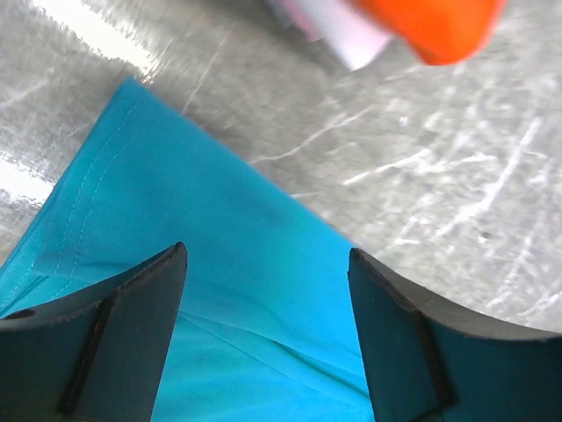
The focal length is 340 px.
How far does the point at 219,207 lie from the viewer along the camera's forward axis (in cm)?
21.3

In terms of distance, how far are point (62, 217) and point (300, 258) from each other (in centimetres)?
15.2

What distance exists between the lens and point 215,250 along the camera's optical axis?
221 mm

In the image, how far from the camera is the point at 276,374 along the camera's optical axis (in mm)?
282

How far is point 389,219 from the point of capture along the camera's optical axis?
0.929ft

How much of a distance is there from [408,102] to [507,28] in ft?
0.357

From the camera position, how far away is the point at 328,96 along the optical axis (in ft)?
0.731

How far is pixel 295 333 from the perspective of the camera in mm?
272

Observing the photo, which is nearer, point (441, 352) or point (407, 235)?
point (441, 352)

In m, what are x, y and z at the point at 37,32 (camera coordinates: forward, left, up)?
(0.151, 0.107, 0.080)

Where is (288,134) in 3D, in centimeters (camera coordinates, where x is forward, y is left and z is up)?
(21.9, -0.6, 5.0)

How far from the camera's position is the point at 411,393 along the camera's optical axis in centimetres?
7.8

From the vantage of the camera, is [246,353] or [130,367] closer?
[130,367]

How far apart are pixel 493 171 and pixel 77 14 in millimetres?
343

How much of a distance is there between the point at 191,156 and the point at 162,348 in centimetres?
11.0

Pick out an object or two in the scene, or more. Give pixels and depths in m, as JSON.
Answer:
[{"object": "orange shirt", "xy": [431, 27], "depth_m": 0.145}, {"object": "teal cloth", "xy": [219, 289], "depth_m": 0.231}]

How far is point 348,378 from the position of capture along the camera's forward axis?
316mm

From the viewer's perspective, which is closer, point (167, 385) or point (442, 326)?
point (442, 326)
